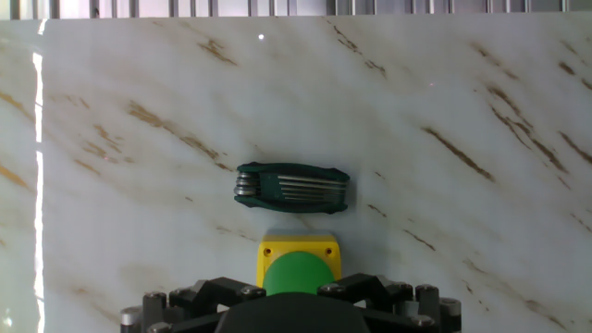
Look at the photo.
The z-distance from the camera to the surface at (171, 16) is 426 mm.
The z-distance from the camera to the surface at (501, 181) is 433 mm.
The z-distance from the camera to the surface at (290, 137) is 427 mm.
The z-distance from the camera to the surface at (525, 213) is 434 mm.
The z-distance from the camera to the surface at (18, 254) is 420 mm.
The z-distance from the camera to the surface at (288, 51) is 426 mm.
